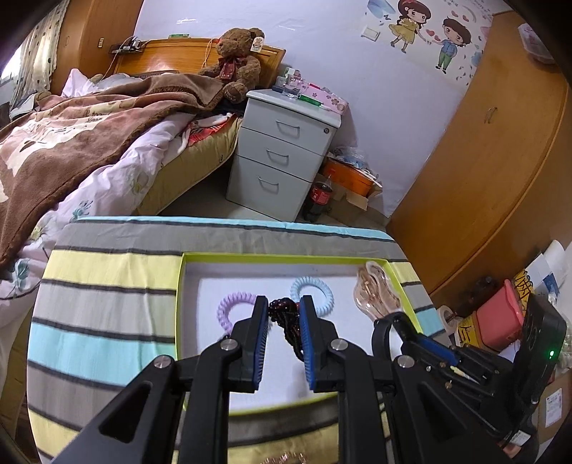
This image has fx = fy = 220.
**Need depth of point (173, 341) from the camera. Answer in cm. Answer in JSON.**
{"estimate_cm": 17.2}

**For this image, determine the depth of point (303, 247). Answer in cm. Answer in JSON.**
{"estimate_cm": 31.3}

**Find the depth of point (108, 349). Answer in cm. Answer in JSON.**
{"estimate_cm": 13.8}

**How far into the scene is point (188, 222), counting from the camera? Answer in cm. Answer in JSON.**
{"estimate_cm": 27.5}

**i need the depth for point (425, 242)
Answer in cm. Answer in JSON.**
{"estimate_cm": 89.2}

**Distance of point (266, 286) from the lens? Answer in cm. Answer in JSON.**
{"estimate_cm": 24.8}

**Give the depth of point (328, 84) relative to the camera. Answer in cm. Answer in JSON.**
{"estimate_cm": 99.8}

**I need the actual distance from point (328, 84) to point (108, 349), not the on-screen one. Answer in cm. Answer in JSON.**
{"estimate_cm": 140.3}

